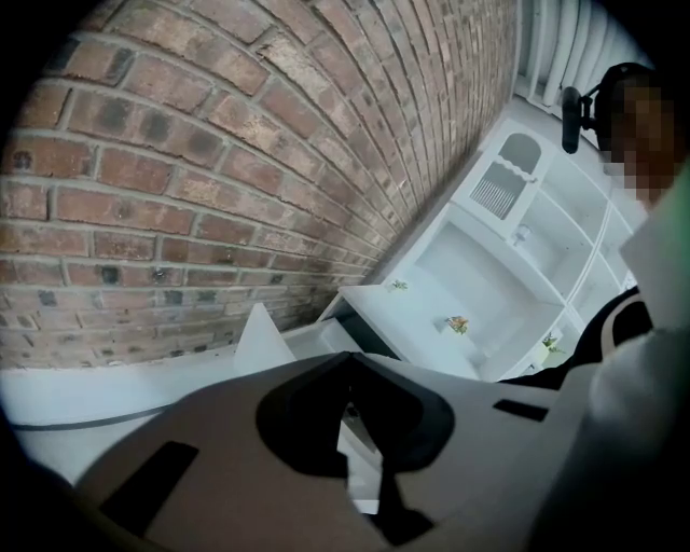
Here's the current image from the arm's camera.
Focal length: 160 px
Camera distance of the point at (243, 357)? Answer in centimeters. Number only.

29.5

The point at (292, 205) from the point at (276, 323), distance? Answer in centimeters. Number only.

49.1

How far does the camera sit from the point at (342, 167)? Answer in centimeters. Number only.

33.3

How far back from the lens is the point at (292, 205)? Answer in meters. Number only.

0.323

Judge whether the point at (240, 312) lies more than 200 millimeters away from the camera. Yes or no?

yes

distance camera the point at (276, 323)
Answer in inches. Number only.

24.5

